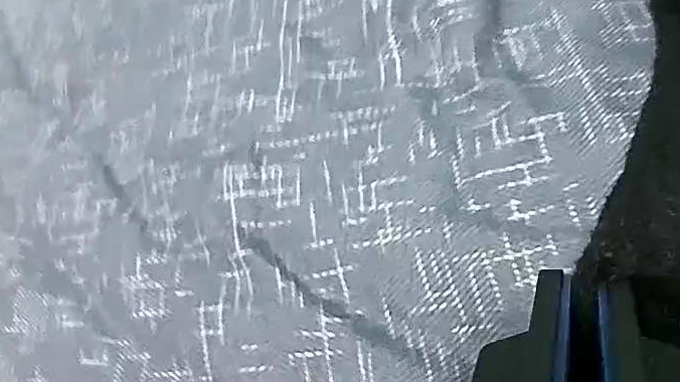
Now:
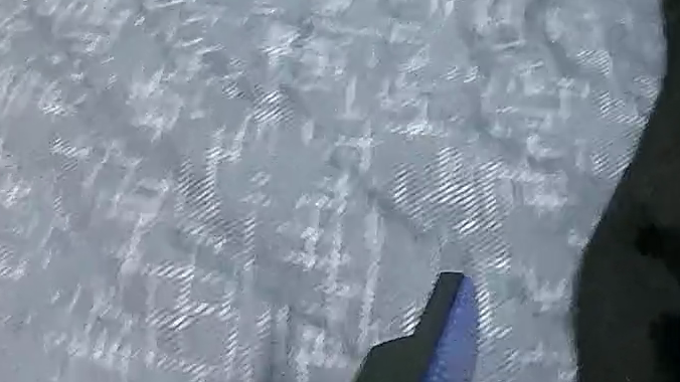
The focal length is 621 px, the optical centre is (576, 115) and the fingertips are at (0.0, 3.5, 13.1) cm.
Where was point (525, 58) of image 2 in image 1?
[489, 104]
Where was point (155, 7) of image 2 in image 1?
[124, 182]
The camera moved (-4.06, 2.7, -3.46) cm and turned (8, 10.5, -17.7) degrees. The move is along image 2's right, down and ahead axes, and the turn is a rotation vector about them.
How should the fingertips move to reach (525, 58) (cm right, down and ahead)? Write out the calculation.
Same point in image 1: (489, 104)
Lens distortion: small
With the camera's turn undone = (489, 104) rotated by (-8, -10.5, 17.7) degrees = (364, 146)
Shift in x = 364 - 525 = -161 px
Pixels from centre = 364 - 576 = -212 px
Depth = (focal length · move right - pixels from centre · move ahead) / shift = (621 · (-4.06) - (-212) · (-3.46)) / (-161) = (-2521.26 - 733.52) / (-161) = -3254.78 / (-161) = 20.2 cm
Right of the camera = (x - centre x) · depth / focal length = (525 - 576) · 20.2 / 621 = -1.7 cm
Down from the camera = (y - centre y) · depth / focal length = (58 - 115) · 20.2 / 621 = -1.9 cm
Offset = (right, down, depth) - fingertips = (-1.7, -1.9, 20.2) - (0.0, 3.5, 13.1) = (-1.7, -5.4, 7.1) cm
Between the fingers? no
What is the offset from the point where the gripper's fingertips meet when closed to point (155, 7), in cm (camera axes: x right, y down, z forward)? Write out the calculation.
Same point in image 1: (124, 182)
Lens distortion: too large to triangulate
Estimated depth ≈ 16.4 cm
Right of the camera ≈ -13.6 cm
Down from the camera ≈ -3.5 cm
Offset = (right, down, depth) - fingertips = (-13.6, -3.5, 16.4) - (0.0, 3.5, 13.1) = (-13.6, -7.0, 3.3) cm
Between the fingers? no
